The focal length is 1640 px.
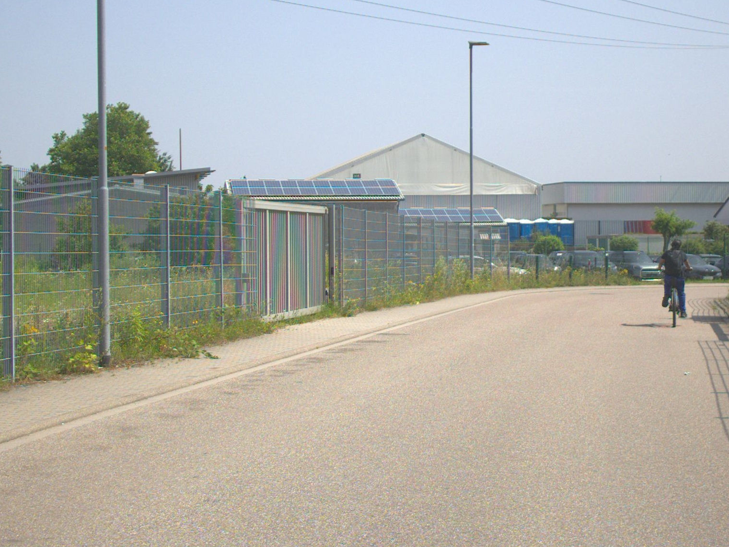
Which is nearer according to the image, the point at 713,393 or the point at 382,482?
the point at 382,482

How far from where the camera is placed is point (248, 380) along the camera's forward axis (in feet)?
56.3

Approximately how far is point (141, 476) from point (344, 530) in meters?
2.17

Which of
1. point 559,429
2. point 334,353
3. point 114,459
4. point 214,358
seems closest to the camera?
point 114,459

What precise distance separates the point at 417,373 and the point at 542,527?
9.76 meters

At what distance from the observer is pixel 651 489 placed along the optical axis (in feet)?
33.8

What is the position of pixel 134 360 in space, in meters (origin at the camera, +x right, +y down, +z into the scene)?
(-2.57, 0.97, 18.44)

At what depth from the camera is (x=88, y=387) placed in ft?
52.0

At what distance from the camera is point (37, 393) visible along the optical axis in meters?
15.0

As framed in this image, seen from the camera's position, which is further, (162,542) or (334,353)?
(334,353)

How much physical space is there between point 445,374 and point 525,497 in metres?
8.59

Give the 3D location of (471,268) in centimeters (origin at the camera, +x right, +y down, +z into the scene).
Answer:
(299, -14, 4602)

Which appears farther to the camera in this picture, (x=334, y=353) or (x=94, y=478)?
(x=334, y=353)

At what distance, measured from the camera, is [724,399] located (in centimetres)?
1611

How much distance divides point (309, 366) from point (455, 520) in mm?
10350

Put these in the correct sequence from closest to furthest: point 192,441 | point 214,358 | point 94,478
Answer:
point 94,478 → point 192,441 → point 214,358

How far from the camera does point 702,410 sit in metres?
15.2

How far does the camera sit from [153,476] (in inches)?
407

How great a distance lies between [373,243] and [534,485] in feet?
76.2

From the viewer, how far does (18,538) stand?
8214mm

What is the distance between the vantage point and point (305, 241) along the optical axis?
2891 cm

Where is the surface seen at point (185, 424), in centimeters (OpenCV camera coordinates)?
(-144, 120, 1321)

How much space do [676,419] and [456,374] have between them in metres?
4.52
